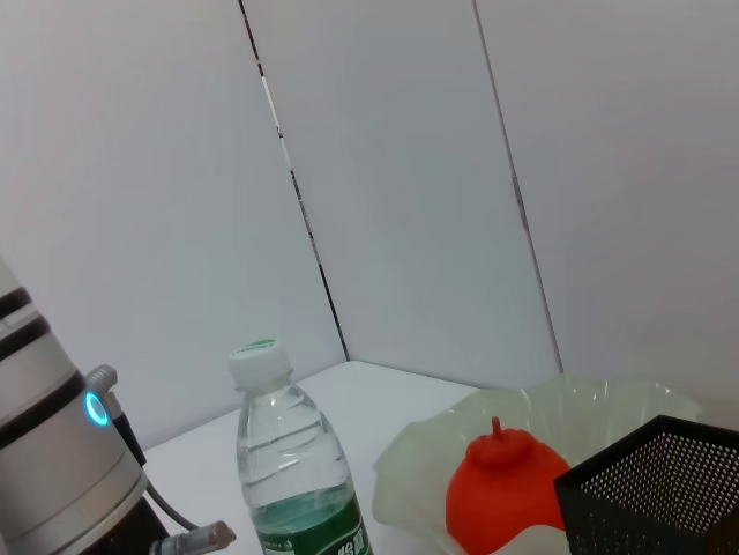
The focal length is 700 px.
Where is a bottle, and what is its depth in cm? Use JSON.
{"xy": [296, 470], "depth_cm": 37.8}
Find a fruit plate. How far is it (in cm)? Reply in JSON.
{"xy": [422, 457], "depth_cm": 50.6}
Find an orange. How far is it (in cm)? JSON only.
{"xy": [504, 486], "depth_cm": 41.8}
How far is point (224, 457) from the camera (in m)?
0.739
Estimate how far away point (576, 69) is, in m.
0.496
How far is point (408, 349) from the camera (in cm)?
83.2
